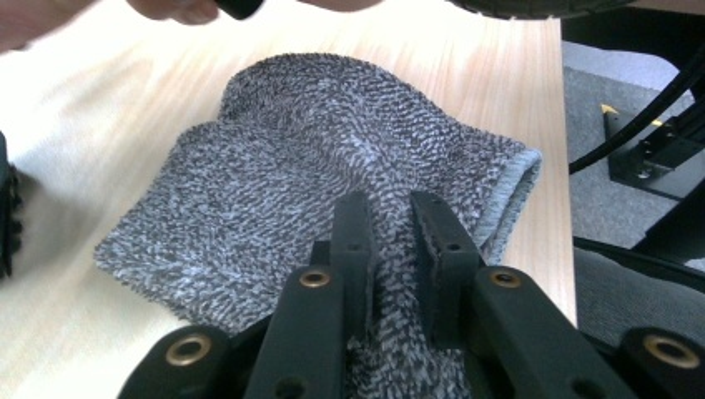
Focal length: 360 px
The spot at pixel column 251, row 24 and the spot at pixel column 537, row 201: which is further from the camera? The spot at pixel column 251, row 24
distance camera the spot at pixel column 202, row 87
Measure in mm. 197 mm
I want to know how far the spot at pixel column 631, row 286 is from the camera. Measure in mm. 242 mm
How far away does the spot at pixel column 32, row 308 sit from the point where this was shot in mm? 130 mm
